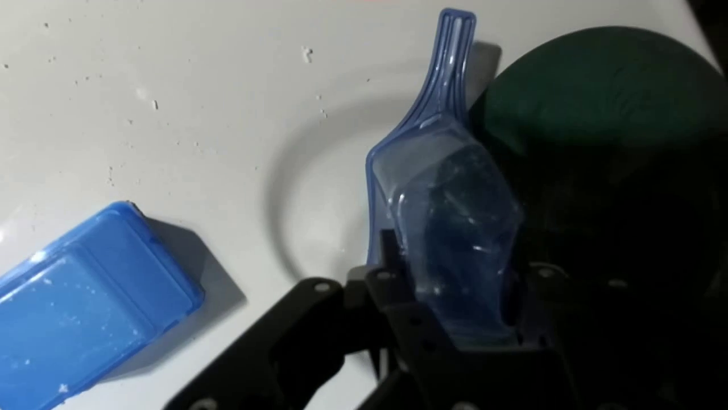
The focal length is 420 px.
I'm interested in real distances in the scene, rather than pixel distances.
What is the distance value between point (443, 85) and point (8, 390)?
0.204 metres

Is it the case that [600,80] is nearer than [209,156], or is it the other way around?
[209,156]

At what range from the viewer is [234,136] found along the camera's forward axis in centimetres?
20.3

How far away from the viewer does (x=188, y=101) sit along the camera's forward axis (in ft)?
0.644

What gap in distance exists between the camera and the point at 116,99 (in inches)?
7.44

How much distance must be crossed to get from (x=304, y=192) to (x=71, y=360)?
0.381 ft

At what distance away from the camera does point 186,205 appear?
20.0 centimetres

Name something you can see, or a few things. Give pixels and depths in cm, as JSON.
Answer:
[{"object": "translucent blue scoop", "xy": [447, 183], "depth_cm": 16.0}]

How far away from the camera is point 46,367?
14.9 centimetres

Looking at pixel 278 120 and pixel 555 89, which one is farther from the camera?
pixel 555 89

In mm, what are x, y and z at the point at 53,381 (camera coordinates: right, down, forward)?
(-113, 63, 150)

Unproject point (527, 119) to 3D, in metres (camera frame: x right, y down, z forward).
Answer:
(0.087, -0.048, 0.227)

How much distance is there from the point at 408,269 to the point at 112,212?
13.5 centimetres

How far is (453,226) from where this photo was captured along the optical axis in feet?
0.496

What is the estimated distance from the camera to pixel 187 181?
7.84 inches

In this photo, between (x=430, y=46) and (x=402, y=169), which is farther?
(x=430, y=46)

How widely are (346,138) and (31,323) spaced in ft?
0.488

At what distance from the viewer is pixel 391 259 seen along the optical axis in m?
0.140
